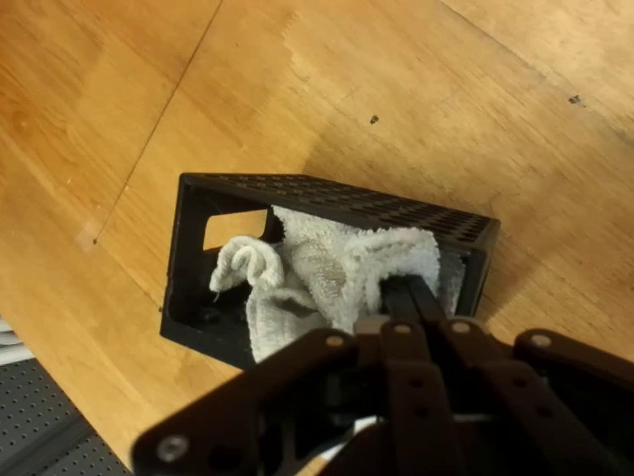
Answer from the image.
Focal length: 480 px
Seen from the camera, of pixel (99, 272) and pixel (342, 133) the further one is pixel (99, 272).
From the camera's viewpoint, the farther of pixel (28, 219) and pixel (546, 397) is pixel (28, 219).
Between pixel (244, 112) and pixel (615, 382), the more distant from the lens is pixel (244, 112).
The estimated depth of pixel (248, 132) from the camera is 35 centimetres.
